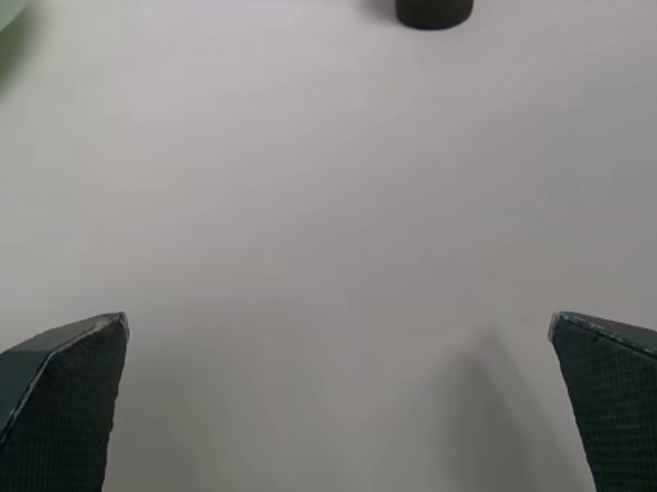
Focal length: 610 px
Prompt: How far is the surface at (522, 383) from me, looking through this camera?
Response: 11.8 cm

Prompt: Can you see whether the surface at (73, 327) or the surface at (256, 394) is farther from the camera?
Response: the surface at (256, 394)

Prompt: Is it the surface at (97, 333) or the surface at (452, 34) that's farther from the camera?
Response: the surface at (452, 34)

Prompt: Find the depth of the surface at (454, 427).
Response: 11.3 cm

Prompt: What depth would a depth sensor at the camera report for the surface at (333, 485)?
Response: 10.7 cm

